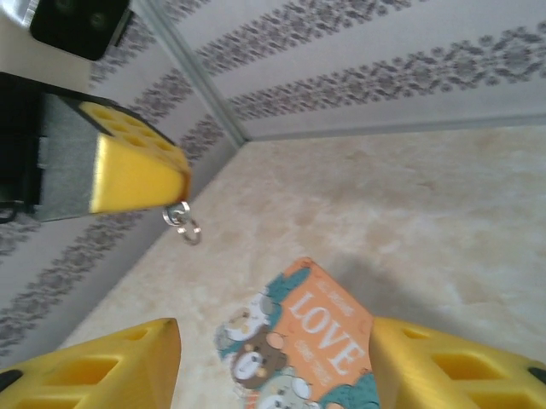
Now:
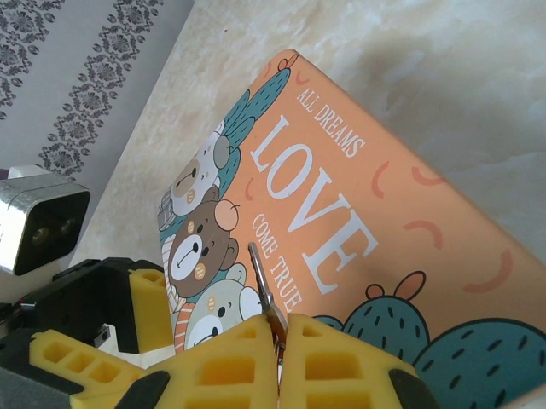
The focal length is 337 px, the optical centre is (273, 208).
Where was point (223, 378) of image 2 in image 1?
on the gripper
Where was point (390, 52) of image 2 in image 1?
[382, 237]
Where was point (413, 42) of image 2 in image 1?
[395, 235]
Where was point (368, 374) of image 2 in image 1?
on the gripper
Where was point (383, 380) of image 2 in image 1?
on the gripper
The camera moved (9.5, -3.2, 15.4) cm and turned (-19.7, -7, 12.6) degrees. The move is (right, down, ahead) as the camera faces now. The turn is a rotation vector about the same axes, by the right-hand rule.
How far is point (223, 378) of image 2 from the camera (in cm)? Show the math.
In image 1: it moves with the camera, so can't triangulate
Depth by eye ≈ 7.1 cm
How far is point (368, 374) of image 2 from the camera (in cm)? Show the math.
In image 1: it moves with the camera, so can't triangulate
Depth by eye ≈ 6.2 cm
